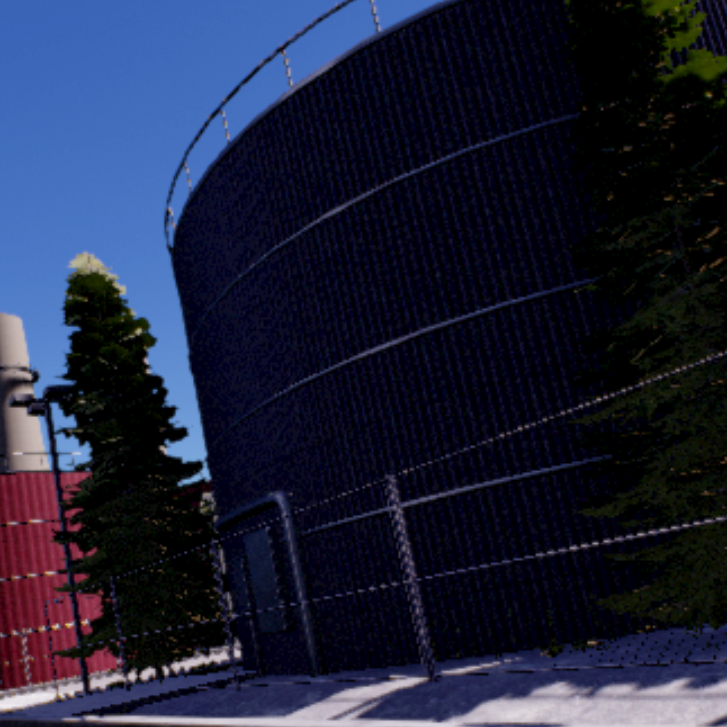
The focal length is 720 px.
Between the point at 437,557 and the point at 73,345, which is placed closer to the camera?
the point at 437,557

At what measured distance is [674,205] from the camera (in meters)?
12.0

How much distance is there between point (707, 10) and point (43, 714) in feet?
62.9

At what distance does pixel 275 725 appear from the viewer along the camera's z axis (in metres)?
7.27

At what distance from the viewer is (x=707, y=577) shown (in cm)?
1033

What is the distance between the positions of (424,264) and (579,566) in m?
6.22

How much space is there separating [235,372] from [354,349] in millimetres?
3805

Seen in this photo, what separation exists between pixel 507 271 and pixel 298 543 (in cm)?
656

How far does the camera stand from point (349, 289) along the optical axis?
15.2m

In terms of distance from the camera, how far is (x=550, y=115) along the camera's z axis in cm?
1491

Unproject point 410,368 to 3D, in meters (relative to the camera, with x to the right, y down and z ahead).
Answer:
(0.82, 0.18, 14.26)

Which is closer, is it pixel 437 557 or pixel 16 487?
pixel 437 557

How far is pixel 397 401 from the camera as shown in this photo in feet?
46.7

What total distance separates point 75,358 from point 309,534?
39.4ft

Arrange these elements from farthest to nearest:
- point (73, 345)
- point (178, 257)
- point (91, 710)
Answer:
1. point (73, 345)
2. point (178, 257)
3. point (91, 710)

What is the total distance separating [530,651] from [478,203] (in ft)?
26.7

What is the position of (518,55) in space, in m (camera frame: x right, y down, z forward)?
(2.70, -5.50, 15.35)

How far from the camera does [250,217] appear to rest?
17.1 metres

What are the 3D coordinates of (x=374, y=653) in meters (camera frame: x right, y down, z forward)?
(0.23, 5.67, 13.47)

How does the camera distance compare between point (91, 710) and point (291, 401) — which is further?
point (291, 401)

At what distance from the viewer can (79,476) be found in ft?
137

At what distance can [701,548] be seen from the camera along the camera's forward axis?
10023 mm

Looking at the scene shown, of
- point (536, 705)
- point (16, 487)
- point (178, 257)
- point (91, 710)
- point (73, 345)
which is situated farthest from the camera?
point (16, 487)
